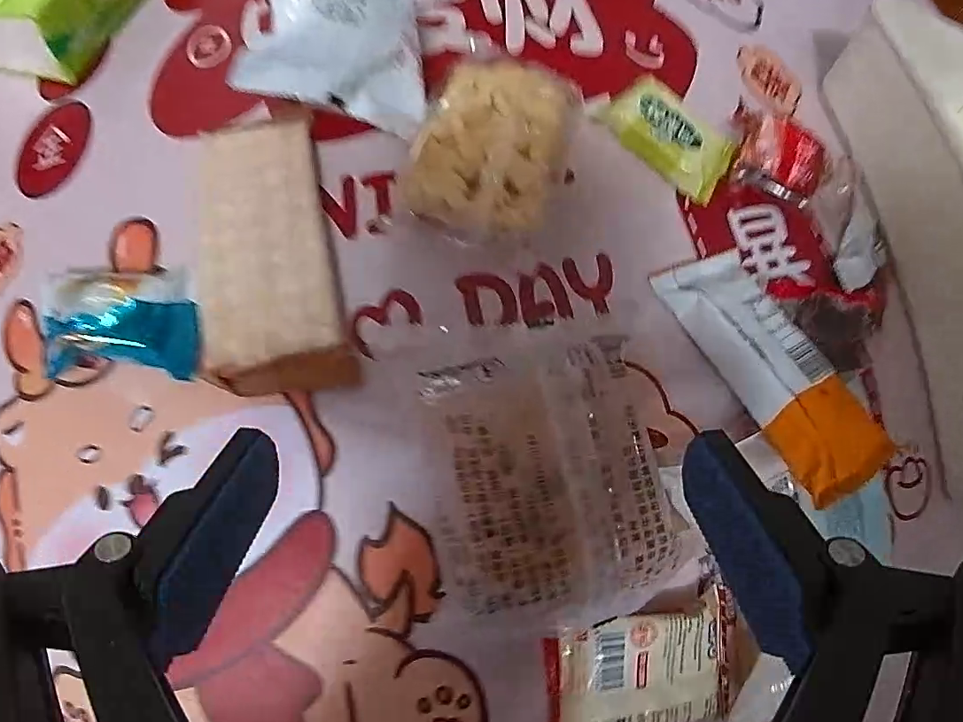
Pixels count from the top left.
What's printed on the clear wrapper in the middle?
rows of small dark characters

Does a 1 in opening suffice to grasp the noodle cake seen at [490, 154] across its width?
No.

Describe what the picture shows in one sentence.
A two-jaw gripper is held over a pink cartoon-printed surface scattered with packaged snacks, wrappers and a tan block.

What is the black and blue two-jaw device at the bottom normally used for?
It's used for grasping and picking up objects.

